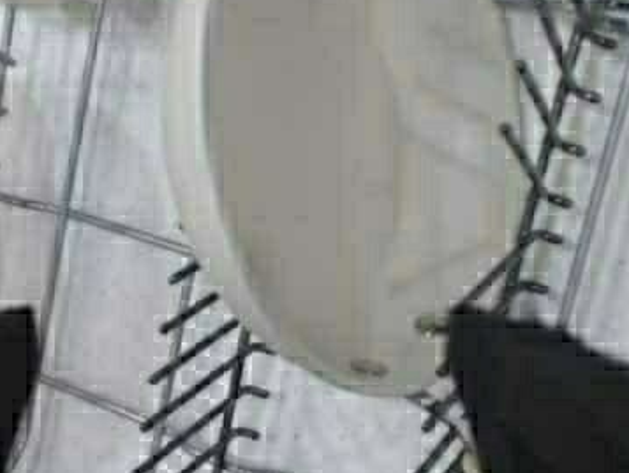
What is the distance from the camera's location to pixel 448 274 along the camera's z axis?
446 millimetres

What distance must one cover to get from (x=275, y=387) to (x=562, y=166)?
14.6 centimetres

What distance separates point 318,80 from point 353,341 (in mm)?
96

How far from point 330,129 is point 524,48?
0.249ft

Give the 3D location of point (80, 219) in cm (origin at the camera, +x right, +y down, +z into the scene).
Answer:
(-10.1, -0.7, 50.3)

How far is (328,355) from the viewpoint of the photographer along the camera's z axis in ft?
1.241

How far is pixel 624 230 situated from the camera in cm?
42.2

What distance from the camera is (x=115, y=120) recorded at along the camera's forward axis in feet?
1.653

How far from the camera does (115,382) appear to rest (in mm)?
513

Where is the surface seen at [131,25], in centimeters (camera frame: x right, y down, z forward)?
(-7.8, -8.9, 49.8)

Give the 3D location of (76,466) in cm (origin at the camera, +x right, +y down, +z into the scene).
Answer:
(-10.8, 10.5, 52.7)

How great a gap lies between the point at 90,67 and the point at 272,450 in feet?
0.586

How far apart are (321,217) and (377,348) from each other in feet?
0.169

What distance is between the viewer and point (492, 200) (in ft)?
1.438

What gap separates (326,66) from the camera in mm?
428

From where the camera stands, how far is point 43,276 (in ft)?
1.726

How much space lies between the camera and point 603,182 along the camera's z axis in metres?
0.407

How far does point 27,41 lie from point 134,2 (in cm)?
5.8

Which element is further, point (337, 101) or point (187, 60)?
point (337, 101)

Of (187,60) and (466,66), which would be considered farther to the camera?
(466,66)
